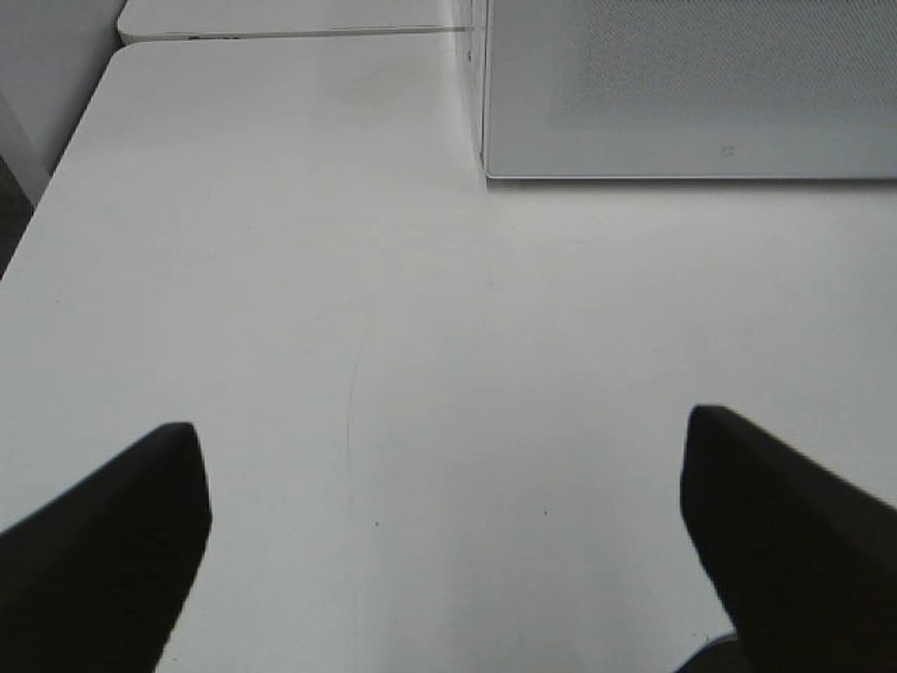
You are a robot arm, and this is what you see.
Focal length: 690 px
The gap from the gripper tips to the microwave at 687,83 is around 41.7 centimetres.
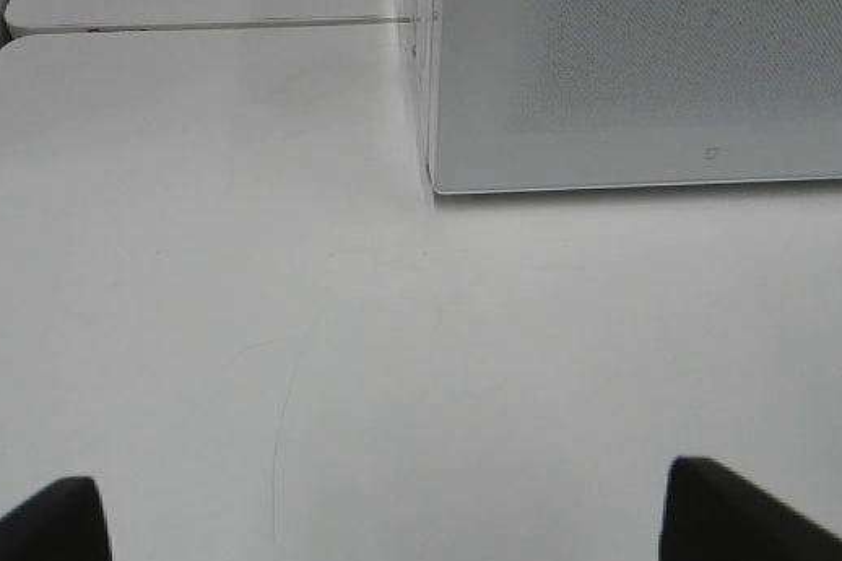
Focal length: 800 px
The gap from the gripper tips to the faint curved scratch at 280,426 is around 31.2 centimetres.
